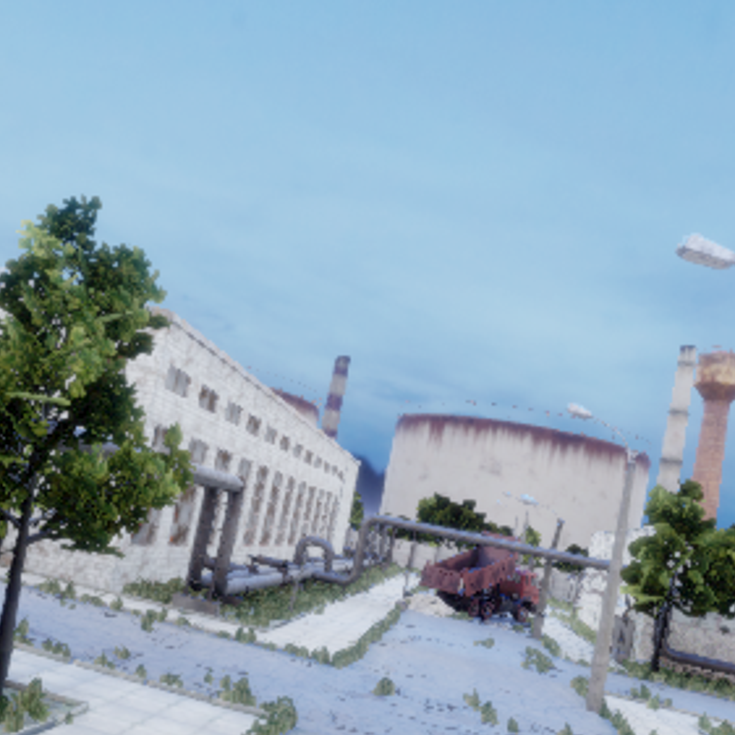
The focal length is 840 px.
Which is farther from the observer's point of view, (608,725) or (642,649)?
(642,649)

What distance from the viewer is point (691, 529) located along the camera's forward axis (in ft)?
146

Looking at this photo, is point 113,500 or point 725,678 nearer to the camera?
point 113,500

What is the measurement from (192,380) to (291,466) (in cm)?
2441

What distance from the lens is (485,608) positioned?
57.0m

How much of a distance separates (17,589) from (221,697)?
6072 mm

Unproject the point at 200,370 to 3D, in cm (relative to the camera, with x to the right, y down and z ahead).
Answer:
(-787, 23, 3785)

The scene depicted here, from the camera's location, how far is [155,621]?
26.9 meters

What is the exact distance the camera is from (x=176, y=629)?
26.4 meters

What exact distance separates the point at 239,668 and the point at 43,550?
43.8ft

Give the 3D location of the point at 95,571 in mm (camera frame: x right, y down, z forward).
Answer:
(-10798, 8106, 31419)

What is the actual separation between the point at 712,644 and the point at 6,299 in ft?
153

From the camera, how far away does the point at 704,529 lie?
43.7 metres

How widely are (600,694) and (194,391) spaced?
20.5 m

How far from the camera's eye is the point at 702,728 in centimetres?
2990

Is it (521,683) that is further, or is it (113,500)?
(521,683)

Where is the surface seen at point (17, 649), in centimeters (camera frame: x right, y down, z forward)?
(-835, 674, 1858)

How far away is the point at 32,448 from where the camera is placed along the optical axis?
15.4 m

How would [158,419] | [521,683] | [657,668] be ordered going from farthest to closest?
1. [657,668]
2. [158,419]
3. [521,683]

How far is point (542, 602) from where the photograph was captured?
51.4m

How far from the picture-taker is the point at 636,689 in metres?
35.6

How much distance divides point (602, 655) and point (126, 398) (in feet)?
68.8

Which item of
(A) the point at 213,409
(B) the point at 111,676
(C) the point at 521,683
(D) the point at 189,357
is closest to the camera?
(B) the point at 111,676
